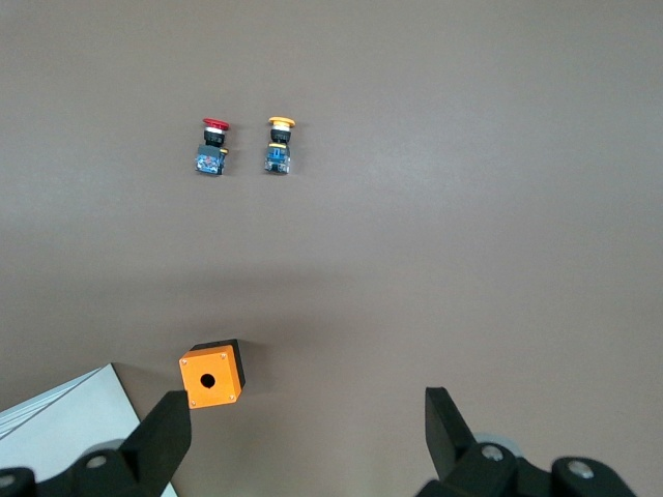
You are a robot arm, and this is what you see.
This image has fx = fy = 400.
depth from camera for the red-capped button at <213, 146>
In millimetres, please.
584 millimetres.
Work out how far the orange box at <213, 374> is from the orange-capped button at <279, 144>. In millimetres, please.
346 millimetres.
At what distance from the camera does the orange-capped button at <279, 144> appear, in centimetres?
57.5 centimetres.
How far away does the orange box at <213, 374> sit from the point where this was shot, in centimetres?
58.0 centimetres.
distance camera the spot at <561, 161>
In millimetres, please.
606 millimetres.
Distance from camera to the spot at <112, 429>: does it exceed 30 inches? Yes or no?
No.
